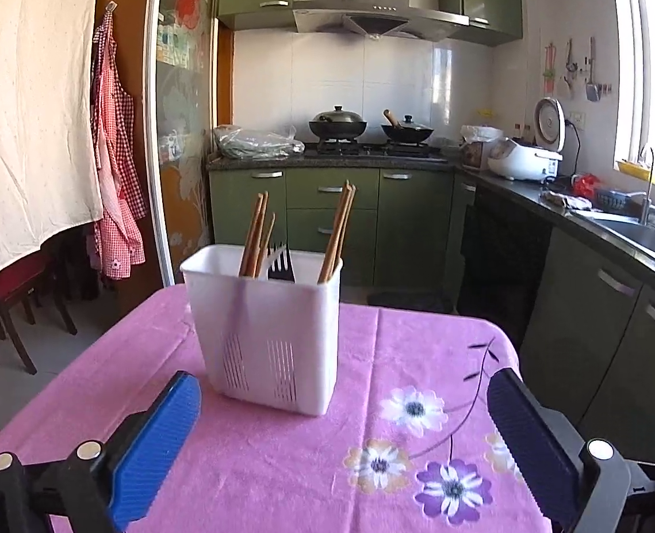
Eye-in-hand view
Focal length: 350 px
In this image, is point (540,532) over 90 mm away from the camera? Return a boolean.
True
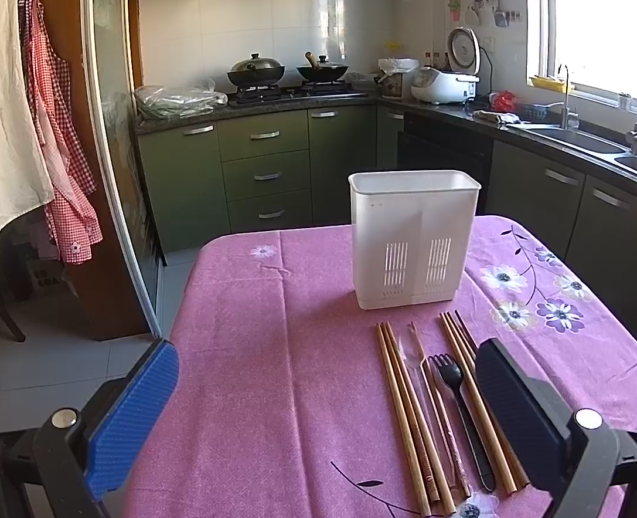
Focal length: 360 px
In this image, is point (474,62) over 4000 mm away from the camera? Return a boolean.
False
